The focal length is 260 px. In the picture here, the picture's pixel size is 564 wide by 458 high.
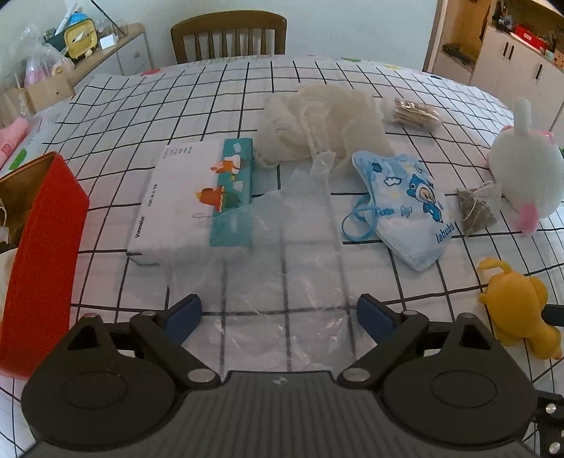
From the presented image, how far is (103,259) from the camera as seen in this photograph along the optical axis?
6.81 inches

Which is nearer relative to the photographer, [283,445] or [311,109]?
[283,445]

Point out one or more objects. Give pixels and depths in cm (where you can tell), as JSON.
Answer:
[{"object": "checked tablecloth", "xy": [140, 105], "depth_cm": 31.0}, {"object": "open red box", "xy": [42, 246]}, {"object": "white mesh puff", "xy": [317, 123]}, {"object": "blue mask pack", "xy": [405, 204], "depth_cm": 19.0}, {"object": "clear plastic bag", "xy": [282, 254]}, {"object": "tissue pack", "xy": [190, 197], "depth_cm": 17.7}]

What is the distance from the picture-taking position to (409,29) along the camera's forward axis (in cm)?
81.9

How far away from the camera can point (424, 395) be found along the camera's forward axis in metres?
0.05

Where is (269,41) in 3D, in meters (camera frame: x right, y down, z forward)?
(-0.036, -0.725, 0.797)

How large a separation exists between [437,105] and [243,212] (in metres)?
0.37

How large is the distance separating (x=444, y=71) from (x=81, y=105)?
311.2cm

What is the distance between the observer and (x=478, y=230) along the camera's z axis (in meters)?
0.19

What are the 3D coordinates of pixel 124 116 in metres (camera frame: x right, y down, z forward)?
(-0.217, -0.167, 0.298)

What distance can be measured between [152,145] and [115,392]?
266mm

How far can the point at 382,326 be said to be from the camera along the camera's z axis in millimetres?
105

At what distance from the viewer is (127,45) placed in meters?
0.62

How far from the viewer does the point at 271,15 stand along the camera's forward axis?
680 millimetres

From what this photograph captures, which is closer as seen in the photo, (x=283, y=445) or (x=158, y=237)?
(x=283, y=445)

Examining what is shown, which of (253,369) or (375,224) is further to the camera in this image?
(375,224)

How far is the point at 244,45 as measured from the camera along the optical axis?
2.728 feet

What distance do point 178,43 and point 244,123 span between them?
2.904 ft
